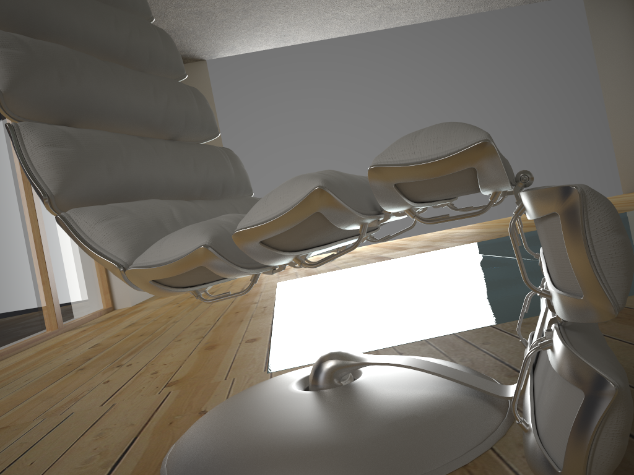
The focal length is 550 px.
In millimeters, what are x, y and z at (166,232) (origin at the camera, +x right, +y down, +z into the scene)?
(-204, 15, 744)

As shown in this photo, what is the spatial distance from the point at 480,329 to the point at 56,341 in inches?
89.5

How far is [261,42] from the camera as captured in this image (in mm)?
6074

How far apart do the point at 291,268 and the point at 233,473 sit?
417 cm

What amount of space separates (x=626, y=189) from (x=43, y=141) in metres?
7.13

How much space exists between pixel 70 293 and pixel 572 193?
3.45 metres

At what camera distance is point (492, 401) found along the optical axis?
0.77 m

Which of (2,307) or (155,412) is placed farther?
(2,307)

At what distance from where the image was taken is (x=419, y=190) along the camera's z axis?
56 centimetres

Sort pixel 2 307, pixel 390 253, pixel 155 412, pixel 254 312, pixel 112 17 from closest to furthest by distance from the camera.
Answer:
pixel 112 17 → pixel 155 412 → pixel 254 312 → pixel 2 307 → pixel 390 253

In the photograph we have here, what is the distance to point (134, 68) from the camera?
3.66 feet

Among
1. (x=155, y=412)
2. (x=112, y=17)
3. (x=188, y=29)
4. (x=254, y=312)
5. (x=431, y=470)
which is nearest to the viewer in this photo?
(x=431, y=470)

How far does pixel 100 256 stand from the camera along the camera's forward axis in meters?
0.67

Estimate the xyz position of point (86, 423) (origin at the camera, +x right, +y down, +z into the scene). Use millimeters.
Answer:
(-480, 421, 1142)

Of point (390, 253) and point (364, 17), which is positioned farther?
point (364, 17)

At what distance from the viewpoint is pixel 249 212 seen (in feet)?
2.01

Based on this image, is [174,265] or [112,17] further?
[112,17]

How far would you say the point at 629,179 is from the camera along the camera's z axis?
657 cm

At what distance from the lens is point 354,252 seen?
5.43m

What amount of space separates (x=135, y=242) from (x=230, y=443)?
30 cm

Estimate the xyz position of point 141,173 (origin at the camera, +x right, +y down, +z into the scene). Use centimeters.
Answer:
(-27, -7, 84)

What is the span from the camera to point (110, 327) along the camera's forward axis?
2928 millimetres

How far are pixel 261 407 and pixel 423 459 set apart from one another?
27 centimetres
